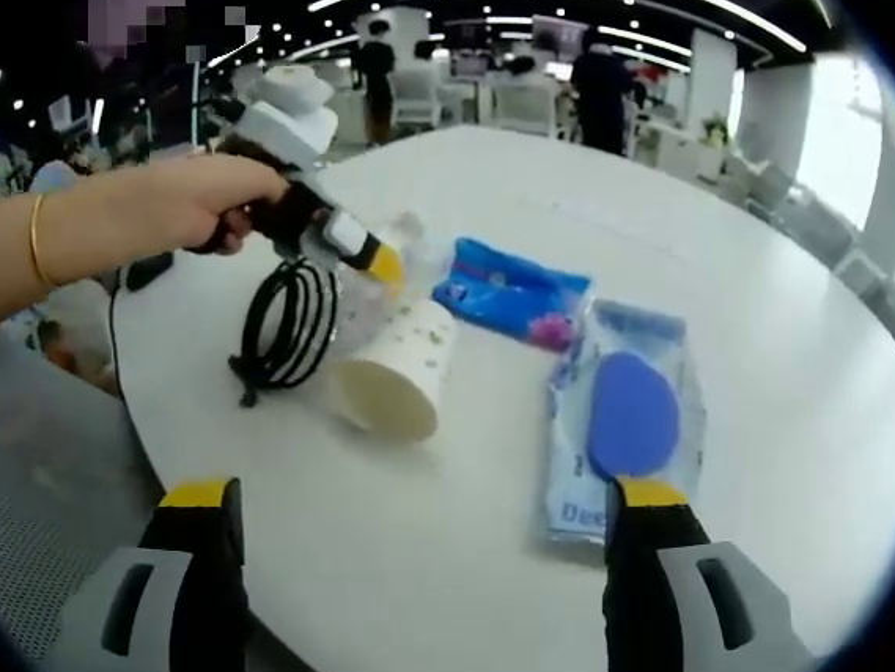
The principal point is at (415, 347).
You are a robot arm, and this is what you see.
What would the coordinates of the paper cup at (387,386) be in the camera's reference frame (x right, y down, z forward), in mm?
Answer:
(-18, 27, 178)
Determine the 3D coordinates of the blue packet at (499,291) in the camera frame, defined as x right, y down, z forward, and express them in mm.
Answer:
(70, -40, 290)
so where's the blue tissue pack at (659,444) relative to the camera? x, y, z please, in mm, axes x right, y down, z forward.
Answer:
(162, 73, 175)
